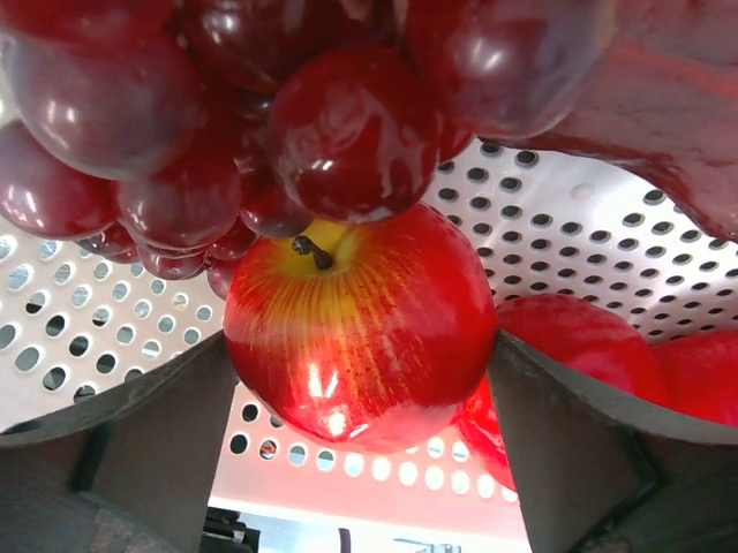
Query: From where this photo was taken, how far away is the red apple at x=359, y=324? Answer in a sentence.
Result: The red apple at x=359, y=324 sits about 10.7 cm away.
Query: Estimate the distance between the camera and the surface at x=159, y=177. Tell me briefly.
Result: Estimated at 6.4 cm.
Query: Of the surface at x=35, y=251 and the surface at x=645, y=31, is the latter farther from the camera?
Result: nope
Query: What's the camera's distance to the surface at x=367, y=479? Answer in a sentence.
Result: It's about 18.0 cm away.
